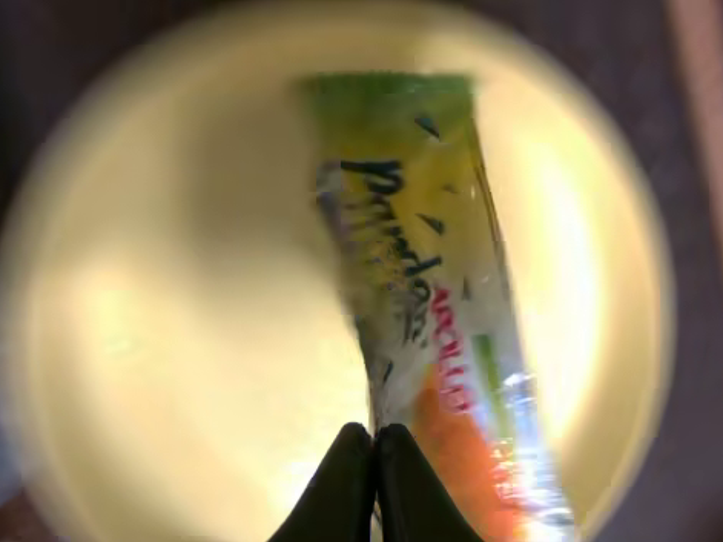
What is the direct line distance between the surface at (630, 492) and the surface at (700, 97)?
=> 14.5 centimetres
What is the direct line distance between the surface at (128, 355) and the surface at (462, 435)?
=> 10.9 centimetres
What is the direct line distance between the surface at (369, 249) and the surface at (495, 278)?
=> 4.3 centimetres
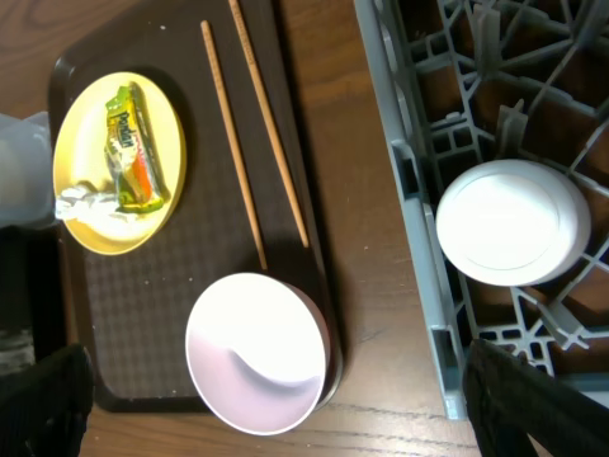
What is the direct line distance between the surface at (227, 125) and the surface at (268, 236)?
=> 10.7 centimetres
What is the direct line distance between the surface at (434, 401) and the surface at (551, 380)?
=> 24.5 centimetres
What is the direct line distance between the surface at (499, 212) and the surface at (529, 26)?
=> 14.9 centimetres
